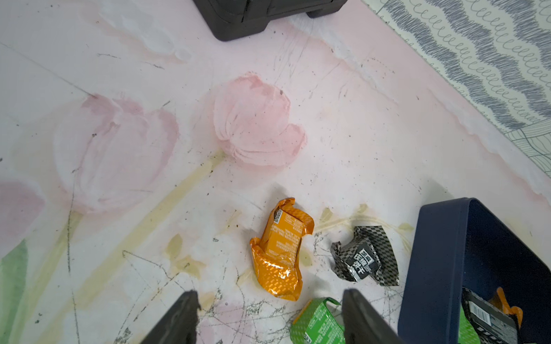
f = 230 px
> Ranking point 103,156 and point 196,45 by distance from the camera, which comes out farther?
point 196,45
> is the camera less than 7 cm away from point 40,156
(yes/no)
No
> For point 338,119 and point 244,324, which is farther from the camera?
point 338,119
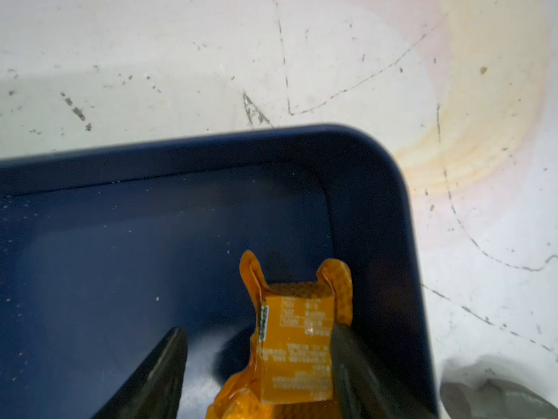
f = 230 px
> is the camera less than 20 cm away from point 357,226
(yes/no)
Yes
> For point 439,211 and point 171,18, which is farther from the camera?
point 439,211
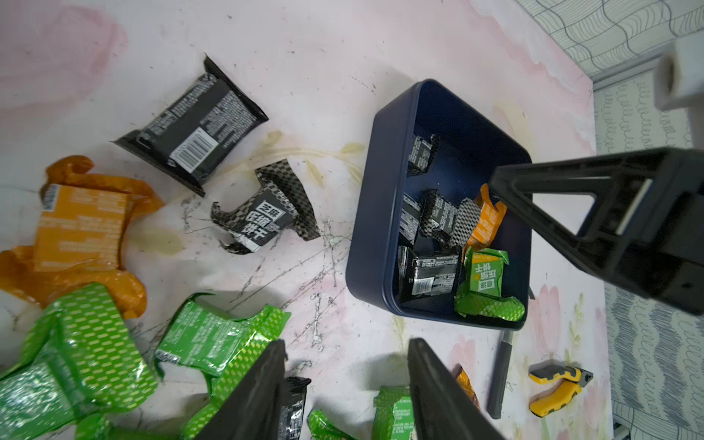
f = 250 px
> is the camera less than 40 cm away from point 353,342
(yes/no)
Yes
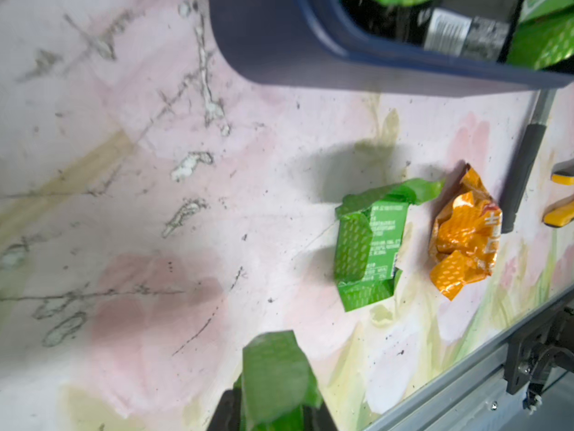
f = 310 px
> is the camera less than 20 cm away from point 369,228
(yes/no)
Yes
